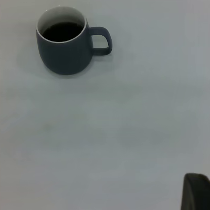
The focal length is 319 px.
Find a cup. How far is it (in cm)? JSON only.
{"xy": [65, 53], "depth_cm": 51.6}
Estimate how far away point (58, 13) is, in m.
0.551
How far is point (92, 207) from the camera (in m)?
0.460
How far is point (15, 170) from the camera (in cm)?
49.1
